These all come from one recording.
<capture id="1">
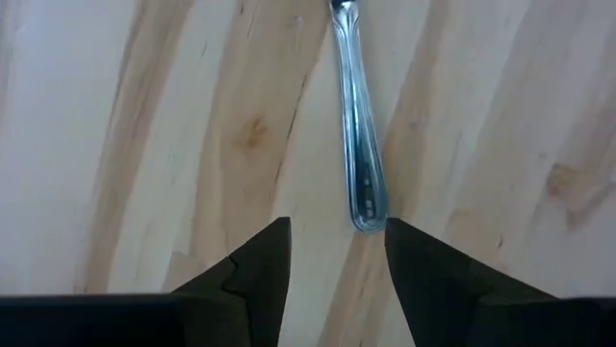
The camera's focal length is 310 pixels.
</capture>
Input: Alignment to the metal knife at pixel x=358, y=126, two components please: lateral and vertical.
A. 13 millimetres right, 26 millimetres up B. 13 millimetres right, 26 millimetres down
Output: A
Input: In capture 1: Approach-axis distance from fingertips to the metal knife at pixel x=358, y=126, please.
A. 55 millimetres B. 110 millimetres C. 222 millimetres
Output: A
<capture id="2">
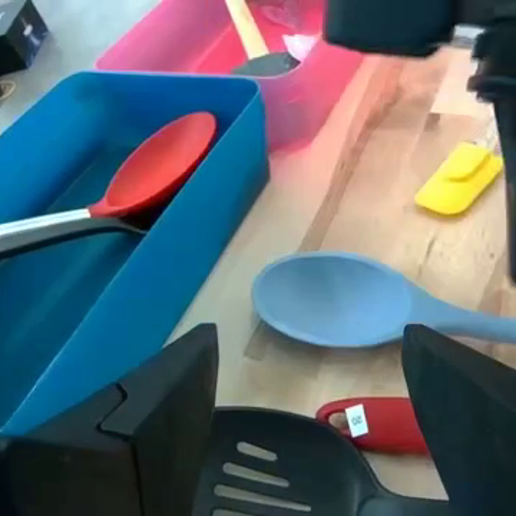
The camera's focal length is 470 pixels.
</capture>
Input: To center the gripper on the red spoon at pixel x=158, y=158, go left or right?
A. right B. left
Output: B
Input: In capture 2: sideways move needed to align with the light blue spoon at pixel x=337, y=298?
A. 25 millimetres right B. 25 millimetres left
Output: A
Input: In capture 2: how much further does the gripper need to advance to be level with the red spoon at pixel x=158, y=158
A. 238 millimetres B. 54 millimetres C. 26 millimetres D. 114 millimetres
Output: A
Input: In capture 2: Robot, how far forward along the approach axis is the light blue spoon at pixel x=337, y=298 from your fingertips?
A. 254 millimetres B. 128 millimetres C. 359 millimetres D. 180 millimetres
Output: B
